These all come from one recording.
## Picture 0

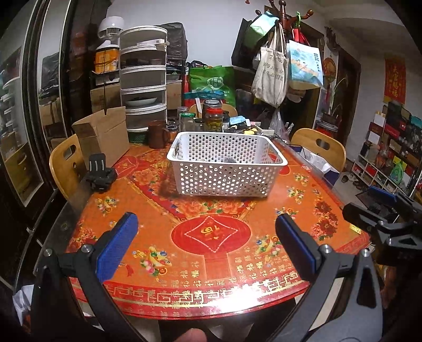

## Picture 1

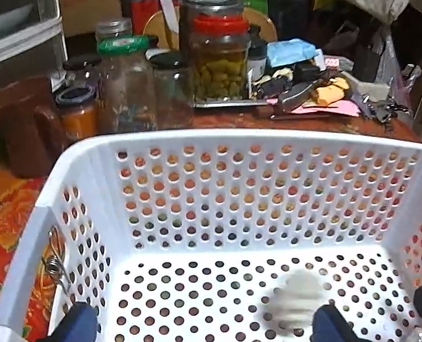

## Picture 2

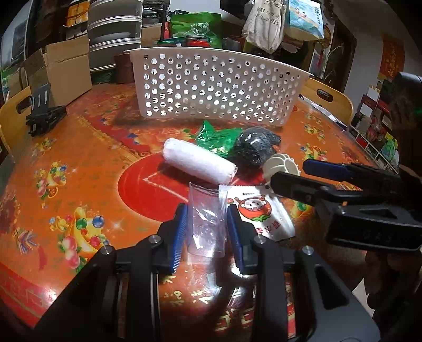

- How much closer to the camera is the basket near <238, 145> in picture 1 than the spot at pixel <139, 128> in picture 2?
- 3.8 centimetres
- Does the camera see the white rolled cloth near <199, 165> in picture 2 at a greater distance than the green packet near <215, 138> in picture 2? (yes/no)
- no
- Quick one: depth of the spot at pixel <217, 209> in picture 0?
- 43.4 centimetres
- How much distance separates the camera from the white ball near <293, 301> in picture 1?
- 23.5 centimetres
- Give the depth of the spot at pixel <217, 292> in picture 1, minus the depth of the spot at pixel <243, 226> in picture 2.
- 15.1 centimetres
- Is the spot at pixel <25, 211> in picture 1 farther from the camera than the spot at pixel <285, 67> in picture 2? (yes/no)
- yes
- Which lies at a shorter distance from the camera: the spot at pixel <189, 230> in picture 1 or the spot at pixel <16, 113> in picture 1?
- the spot at pixel <189, 230> in picture 1
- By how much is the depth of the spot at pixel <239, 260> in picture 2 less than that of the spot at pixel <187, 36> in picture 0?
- 117.9 centimetres
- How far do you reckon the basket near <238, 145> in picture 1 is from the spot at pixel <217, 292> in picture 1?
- 11.9 centimetres
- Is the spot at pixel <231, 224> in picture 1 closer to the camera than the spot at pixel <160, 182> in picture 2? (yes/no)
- no
